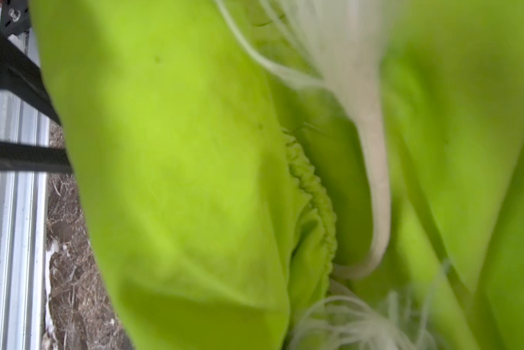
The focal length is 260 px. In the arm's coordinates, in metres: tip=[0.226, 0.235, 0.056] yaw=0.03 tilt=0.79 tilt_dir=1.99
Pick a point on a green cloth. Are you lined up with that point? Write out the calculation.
Green cloth: pixel (479, 86)
Where the gripper would land, going straight down: (267, 296)
Gap right in the image ≈ 0.091 m
Gap up in the image ≈ 0.080 m
Image right, in the arm's axes = (cos(yaw), sin(yaw)) = (cos(0.03), sin(0.03)) = (1.000, 0.030)
Image up, in the arm's axes = (-sin(yaw), cos(yaw)) = (-0.030, 1.000)
Move = gap right × image right + gap up × image up = 0.091 × (1.000, 0.030) + 0.080 × (-0.030, 1.000) = (0.089, 0.083) m
New position = tip + move = (0.226, 0.235) + (0.089, 0.083) = (0.315, 0.318) m
Length of the move = √(0.089² + 0.083²) = 0.122 m
Lined up (within 0.02 m)? 0.122 ≥ 0.02, so no
